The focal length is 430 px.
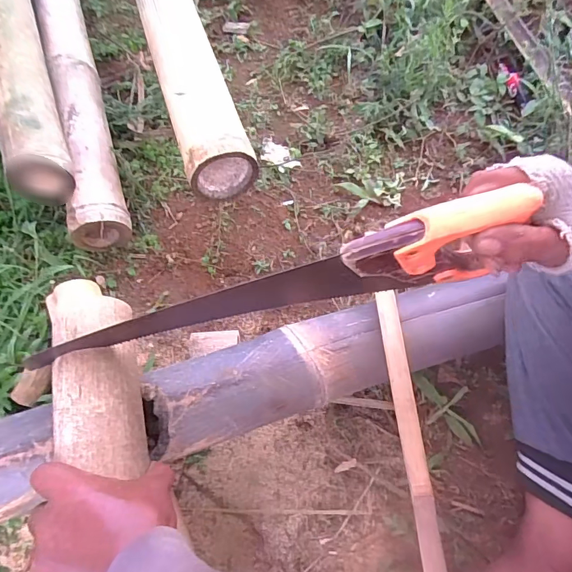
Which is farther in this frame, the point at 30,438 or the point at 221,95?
the point at 221,95

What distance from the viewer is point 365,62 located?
35.63 inches

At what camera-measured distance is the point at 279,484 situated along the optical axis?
20.85 inches

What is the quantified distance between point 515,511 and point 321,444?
23.8 centimetres

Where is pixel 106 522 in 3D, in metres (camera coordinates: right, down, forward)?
(-0.126, 0.166, 0.302)

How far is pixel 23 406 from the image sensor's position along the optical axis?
0.56 m

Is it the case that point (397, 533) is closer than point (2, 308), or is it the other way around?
point (397, 533)

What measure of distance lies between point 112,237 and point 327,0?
737 millimetres

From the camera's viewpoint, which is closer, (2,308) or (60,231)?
(2,308)

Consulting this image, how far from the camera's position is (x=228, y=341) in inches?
21.69

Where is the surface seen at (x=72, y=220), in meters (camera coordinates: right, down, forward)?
(-0.309, -0.095, 0.622)

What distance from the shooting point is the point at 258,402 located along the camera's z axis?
45.1cm

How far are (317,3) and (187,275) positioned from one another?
0.73m

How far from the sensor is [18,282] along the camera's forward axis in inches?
25.56

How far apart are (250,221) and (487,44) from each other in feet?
2.01

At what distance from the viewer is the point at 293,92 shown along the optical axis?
2.925 feet

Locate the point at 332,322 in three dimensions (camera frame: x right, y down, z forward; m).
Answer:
(0.054, 0.042, 0.497)

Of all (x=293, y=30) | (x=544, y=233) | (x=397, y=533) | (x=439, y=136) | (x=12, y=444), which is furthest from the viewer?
(x=293, y=30)

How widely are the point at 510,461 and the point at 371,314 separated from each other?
0.855ft

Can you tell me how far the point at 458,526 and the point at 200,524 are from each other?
30.2 cm

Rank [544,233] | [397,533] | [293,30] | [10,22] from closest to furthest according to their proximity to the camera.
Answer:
[544,233] < [397,533] < [10,22] < [293,30]

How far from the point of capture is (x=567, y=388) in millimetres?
438

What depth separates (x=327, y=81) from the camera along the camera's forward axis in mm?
903
